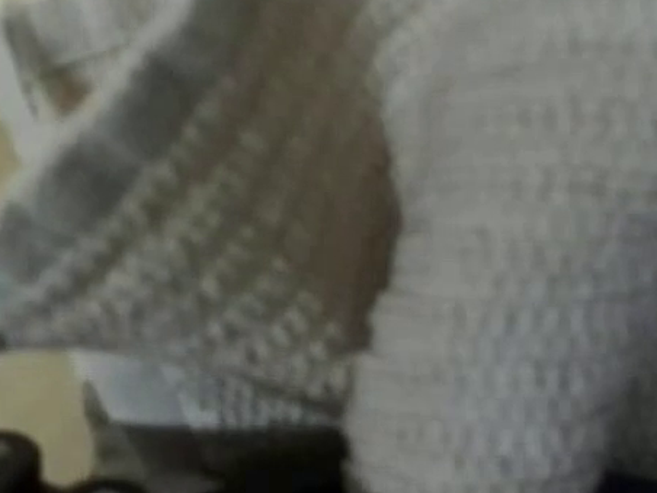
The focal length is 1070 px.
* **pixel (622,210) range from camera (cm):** 11.5
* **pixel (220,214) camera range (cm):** 13.3
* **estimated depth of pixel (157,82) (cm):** 13.4
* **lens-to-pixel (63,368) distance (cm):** 15.4
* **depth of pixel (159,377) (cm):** 14.2
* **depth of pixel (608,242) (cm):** 11.6
